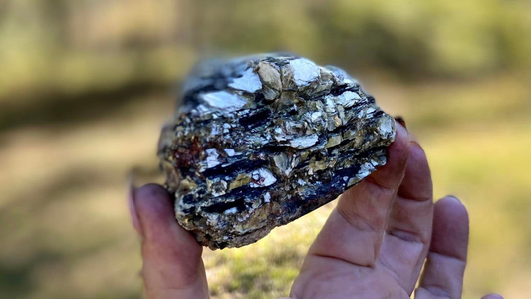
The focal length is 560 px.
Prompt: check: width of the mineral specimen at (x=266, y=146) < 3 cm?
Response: No.

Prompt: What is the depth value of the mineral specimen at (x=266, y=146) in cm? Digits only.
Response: 19

